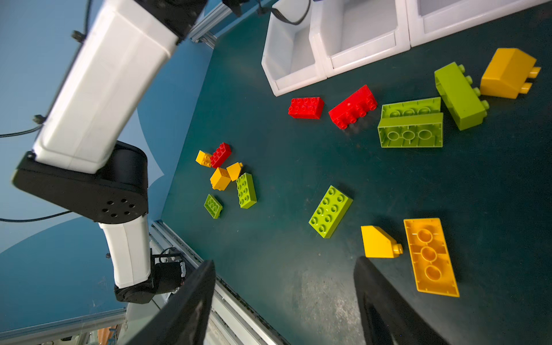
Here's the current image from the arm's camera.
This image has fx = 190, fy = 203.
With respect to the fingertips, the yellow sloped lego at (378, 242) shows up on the right side of the frame.
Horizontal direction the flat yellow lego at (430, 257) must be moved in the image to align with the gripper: left.
